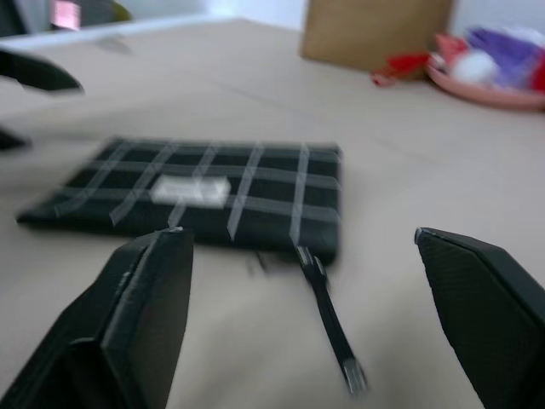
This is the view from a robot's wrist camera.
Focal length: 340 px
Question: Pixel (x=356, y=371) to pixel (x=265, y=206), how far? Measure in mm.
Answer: The direct distance between pixel (x=356, y=371) and pixel (x=265, y=206) works out to 111 millimetres.

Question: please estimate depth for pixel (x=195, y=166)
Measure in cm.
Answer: Pixel (x=195, y=166) lies at roughly 25.5 centimetres from the camera.

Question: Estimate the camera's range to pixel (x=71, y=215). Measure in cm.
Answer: Pixel (x=71, y=215) appears at a camera distance of 21.6 centimetres.

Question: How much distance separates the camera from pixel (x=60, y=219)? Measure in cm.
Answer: The depth of pixel (x=60, y=219) is 21.7 centimetres.

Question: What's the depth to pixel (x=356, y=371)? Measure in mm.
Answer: The estimated depth of pixel (x=356, y=371) from the camera is 140 millimetres.

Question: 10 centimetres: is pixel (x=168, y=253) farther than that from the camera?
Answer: no

